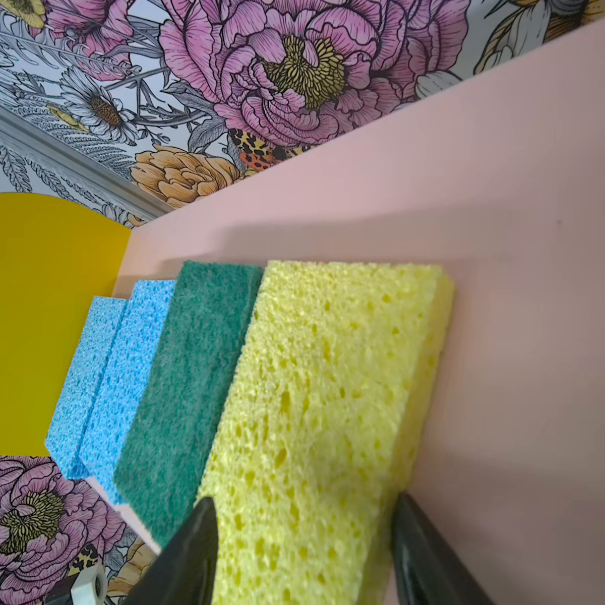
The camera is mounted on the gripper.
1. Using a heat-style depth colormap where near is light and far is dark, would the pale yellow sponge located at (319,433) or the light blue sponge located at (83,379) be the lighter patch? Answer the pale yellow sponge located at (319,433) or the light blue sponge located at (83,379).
The pale yellow sponge
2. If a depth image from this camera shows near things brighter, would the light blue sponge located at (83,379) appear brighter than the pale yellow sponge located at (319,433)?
No
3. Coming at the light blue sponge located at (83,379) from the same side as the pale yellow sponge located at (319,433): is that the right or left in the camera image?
Right
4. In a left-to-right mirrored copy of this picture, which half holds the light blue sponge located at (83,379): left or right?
Right
